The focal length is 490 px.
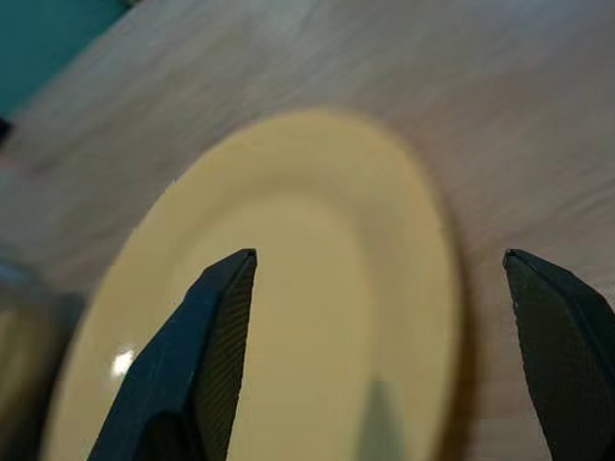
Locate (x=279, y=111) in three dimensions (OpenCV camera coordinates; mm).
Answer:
(-16, -70, 281)

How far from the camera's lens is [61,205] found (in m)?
0.442

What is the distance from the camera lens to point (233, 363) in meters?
0.088

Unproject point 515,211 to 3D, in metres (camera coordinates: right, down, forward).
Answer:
(0.068, -0.006, 0.154)

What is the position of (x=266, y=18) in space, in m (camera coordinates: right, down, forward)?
(-0.030, -0.157, 0.349)

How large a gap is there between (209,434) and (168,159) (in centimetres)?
29.6

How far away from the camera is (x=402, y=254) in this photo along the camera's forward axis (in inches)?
6.49

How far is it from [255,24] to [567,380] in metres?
0.342

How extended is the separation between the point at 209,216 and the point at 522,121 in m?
0.162

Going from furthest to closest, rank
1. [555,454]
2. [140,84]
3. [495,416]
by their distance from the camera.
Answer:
[140,84] → [495,416] → [555,454]

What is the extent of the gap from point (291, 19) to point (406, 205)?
0.208 meters

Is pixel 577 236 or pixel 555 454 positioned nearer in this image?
pixel 555 454

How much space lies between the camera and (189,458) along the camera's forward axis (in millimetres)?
70

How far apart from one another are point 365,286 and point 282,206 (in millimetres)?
72

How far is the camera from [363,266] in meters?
0.181

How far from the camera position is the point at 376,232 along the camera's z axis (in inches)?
7.08

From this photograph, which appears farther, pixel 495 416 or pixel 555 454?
pixel 495 416

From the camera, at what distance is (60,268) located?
37.5 cm

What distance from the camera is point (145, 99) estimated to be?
434 mm

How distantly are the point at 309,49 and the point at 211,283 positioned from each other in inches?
9.26

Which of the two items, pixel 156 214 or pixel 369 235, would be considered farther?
pixel 156 214

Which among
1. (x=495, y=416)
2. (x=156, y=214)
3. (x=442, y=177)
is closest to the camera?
(x=495, y=416)

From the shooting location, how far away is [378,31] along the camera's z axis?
251mm
